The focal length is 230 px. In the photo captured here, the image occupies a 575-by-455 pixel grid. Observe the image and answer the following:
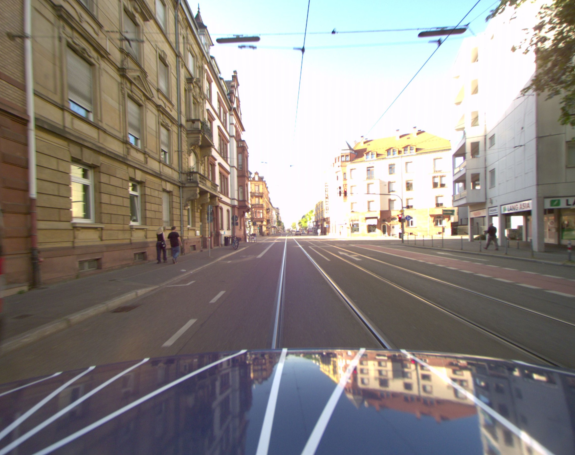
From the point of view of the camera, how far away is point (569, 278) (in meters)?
7.83

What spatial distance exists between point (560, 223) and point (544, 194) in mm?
8087

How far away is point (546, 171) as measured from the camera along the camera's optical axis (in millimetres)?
13522

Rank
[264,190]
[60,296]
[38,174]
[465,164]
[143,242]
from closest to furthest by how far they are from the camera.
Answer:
[60,296]
[38,174]
[143,242]
[465,164]
[264,190]

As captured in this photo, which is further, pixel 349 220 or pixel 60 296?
pixel 349 220

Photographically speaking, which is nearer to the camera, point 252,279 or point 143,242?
point 252,279

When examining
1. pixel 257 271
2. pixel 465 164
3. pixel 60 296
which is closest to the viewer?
pixel 60 296

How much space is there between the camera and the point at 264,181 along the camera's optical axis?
68.9 m

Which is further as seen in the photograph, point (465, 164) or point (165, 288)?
point (465, 164)

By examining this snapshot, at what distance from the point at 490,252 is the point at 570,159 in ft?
21.4

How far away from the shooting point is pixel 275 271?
378 inches

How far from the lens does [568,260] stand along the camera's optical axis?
9791mm

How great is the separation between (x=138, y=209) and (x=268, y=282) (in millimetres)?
7900

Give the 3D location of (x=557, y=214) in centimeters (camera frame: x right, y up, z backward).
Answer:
(2123, 98, -1842)

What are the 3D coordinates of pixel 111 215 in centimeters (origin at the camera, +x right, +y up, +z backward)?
(-694, 44, -902)

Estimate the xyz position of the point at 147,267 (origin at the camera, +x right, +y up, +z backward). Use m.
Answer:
(-6.44, -1.85, -10.46)

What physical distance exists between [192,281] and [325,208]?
6014 centimetres

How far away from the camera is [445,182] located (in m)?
41.9

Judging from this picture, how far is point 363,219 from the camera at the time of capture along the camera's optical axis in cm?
4791

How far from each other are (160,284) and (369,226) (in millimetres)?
45348

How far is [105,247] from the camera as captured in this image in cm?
864

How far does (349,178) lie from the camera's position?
161 feet

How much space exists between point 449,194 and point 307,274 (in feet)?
144
